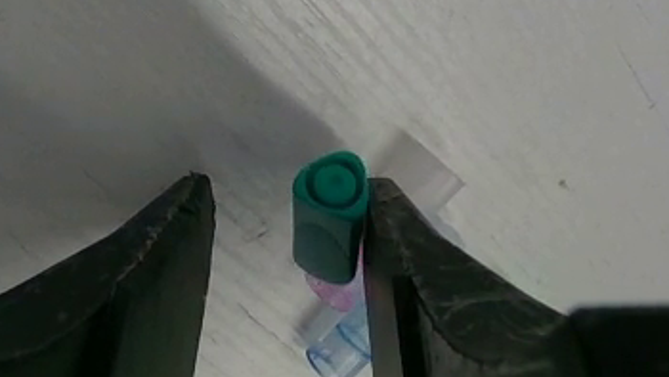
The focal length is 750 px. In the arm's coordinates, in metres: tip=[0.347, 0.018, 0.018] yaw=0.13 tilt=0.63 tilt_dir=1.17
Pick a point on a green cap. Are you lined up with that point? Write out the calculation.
Green cap: pixel (329, 205)
Where the gripper would land if lowered vertically: (283, 193)
Error right in the picture ≈ 0.004 m
Error up in the picture ≈ 0.005 m
Picture right, in the arm's axes = (cos(yaw), sin(yaw)) = (cos(0.13), sin(0.13)) = (0.992, 0.130)
Picture up, in the arm's axes = (-sin(yaw), cos(yaw)) = (-0.130, 0.992)
Move = error right × picture right + error up × picture up = 0.004 × (0.992, 0.130) + 0.005 × (-0.130, 0.992) = (0.003, 0.005) m
Target = tip + move = (0.347, 0.018) + (0.003, 0.005) = (0.350, 0.023) m
Distance to move = √(0.003² + 0.005²) = 0.006 m
Lined up (within 0.02 m)? 0.006 < 0.02, so yes
